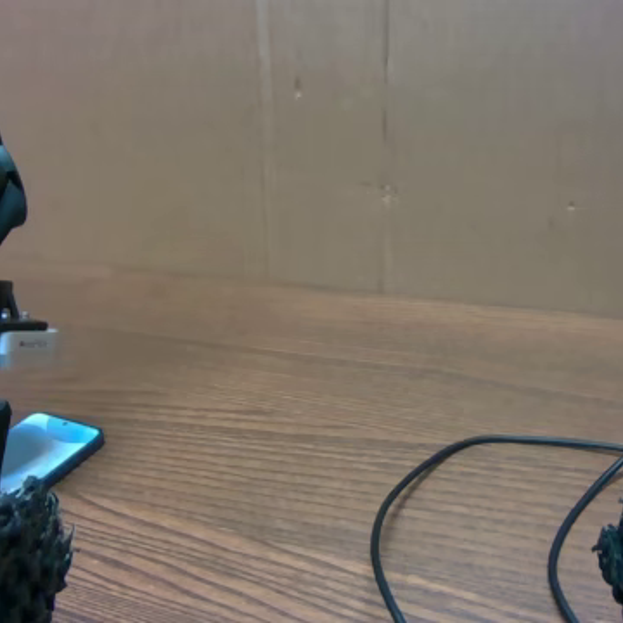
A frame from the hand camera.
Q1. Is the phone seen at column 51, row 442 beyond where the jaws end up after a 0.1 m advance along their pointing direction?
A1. yes

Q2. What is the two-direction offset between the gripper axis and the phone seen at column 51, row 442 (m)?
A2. 0.217 m left, 0.184 m down

